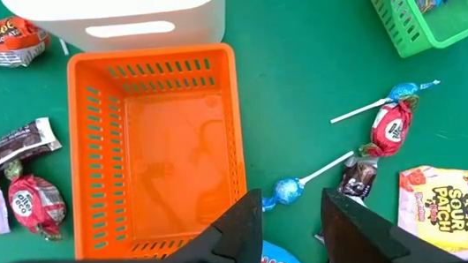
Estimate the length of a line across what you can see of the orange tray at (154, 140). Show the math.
True size ≈ 11.3 cm
Edges: (70, 159), (242, 146)
Size in the image = √((242 - 70)² + (159 - 146)²) = 172 px
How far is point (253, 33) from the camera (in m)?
0.261
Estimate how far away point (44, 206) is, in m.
0.222
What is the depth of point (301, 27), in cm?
26.3
